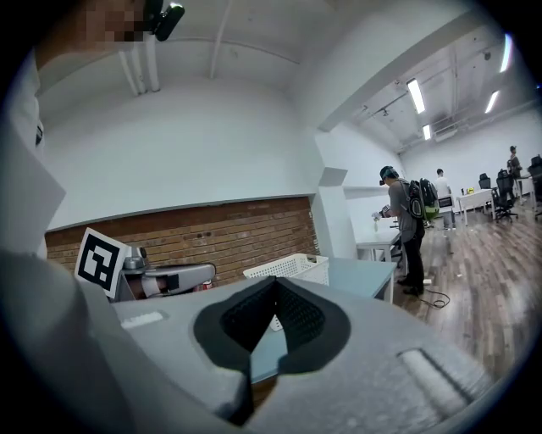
Input: Please give distance of the spot at (366, 159) from the spot at (281, 184). Give it in metres.
Output: about 2.12 m
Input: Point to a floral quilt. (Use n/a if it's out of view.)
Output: n/a
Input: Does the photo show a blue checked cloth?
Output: no
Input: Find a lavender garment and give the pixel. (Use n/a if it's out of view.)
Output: n/a
